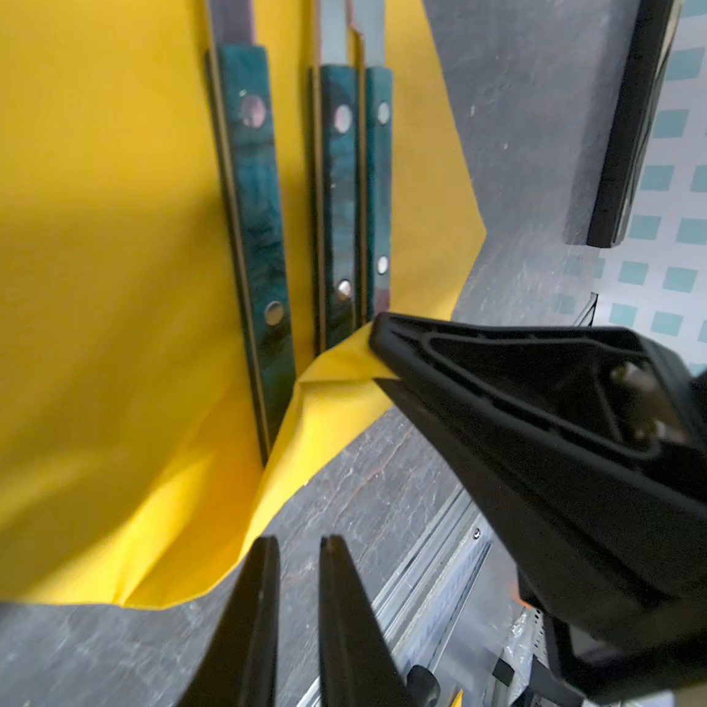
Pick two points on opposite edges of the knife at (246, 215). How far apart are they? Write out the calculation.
Real size ≈ 1.3 cm
Edges: (228, 217), (281, 212)
Apparent size = sqrt((281 - 228)^2 + (217 - 212)^2) = 53 px
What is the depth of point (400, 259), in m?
0.172
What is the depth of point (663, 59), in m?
0.431
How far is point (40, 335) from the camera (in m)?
0.079
